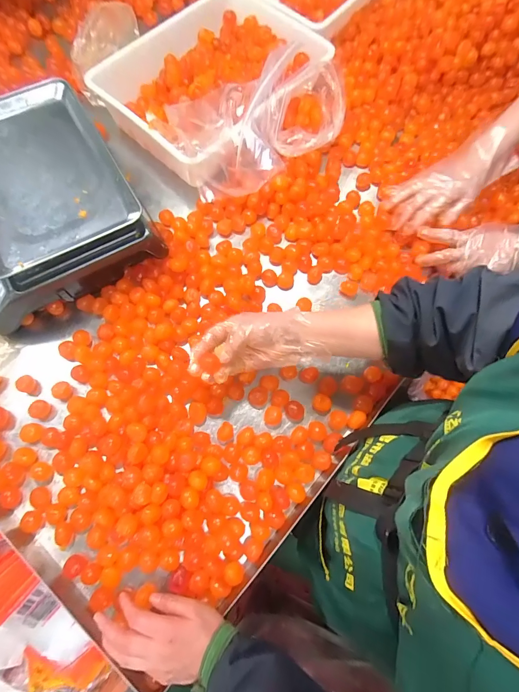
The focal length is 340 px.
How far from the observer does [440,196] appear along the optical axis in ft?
2.044

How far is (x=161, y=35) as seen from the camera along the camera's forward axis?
0.695 m

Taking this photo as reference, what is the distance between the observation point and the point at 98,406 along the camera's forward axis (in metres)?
0.523

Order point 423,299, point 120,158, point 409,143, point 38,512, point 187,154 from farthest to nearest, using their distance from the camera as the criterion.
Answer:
point 409,143
point 120,158
point 187,154
point 38,512
point 423,299

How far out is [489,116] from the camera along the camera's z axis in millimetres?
772

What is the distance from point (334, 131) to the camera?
66.8 cm

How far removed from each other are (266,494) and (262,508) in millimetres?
21

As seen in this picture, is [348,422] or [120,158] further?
[120,158]

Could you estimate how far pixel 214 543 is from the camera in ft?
1.544

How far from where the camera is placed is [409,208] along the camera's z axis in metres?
0.639

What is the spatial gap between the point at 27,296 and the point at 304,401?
46.2cm

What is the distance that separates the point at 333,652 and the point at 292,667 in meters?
0.506

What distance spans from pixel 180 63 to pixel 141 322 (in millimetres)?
552

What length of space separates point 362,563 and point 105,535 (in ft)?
1.134

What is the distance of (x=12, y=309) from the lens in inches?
19.60

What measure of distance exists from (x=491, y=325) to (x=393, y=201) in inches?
16.04

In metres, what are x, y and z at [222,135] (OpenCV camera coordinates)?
(-0.071, -0.387, 0.628)

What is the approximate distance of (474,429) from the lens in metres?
0.272

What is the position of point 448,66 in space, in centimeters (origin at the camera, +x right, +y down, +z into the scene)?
(40.9, -61.4, 78.7)

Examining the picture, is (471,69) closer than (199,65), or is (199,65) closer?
(199,65)

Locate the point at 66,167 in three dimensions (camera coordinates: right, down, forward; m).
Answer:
(-0.304, -0.280, 0.517)

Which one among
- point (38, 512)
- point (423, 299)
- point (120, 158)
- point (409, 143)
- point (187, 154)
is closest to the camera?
point (423, 299)

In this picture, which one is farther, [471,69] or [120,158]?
[471,69]
